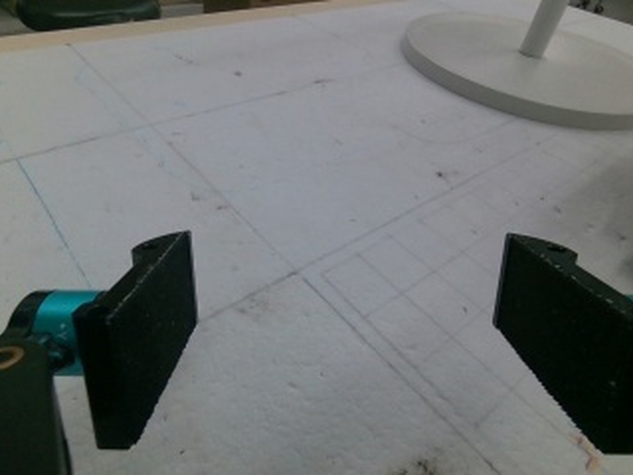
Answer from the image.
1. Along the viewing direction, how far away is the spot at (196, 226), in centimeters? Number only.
17.2
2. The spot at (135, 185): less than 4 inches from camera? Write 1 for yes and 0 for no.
0
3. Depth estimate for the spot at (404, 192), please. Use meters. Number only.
0.208
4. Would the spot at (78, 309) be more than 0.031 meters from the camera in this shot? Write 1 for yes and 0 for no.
1
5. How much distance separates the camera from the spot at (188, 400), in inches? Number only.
4.7
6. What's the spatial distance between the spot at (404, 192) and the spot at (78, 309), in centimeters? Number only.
16.7
